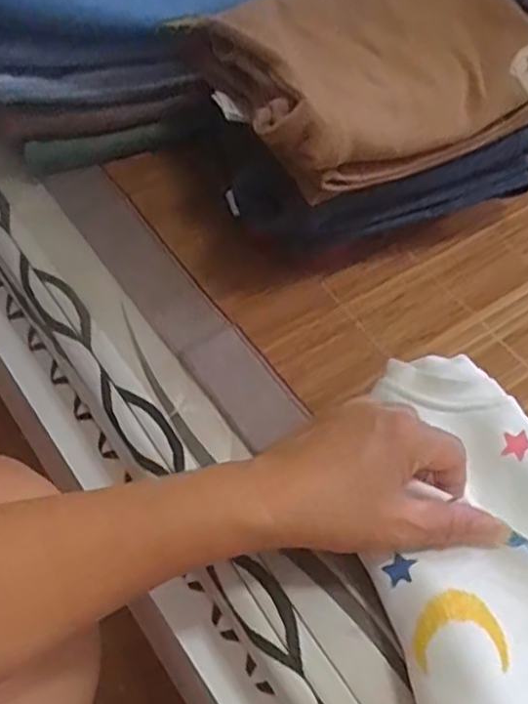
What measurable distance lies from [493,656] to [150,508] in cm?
17.6

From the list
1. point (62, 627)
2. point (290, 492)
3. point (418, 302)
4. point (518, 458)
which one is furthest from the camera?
point (418, 302)

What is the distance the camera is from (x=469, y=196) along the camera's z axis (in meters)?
0.521

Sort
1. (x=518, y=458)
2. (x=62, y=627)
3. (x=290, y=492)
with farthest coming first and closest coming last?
(x=518, y=458) > (x=290, y=492) > (x=62, y=627)

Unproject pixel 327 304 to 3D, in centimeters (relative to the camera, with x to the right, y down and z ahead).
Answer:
(4.2, -3.1, 49.2)

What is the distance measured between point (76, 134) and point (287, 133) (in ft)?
0.646

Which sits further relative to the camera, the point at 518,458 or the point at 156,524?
the point at 518,458

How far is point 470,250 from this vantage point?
1.766 ft

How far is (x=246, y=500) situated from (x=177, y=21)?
1.126 feet

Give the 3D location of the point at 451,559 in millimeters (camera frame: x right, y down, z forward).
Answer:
(95, 108, 361)

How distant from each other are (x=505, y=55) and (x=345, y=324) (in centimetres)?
19.1

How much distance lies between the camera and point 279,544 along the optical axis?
0.339 metres

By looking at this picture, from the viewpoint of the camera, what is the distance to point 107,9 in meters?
0.484

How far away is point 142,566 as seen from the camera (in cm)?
31.5

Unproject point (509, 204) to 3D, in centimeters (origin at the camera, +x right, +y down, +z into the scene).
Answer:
(18.4, -10.8, 56.6)

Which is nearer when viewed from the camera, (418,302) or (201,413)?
(201,413)

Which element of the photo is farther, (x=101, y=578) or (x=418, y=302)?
(x=418, y=302)

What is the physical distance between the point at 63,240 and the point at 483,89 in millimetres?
306

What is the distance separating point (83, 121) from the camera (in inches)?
20.57

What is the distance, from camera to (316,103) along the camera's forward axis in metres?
0.413

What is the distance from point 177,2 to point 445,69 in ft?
0.612

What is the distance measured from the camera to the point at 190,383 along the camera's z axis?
1.476 ft

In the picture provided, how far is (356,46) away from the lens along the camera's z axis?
463mm
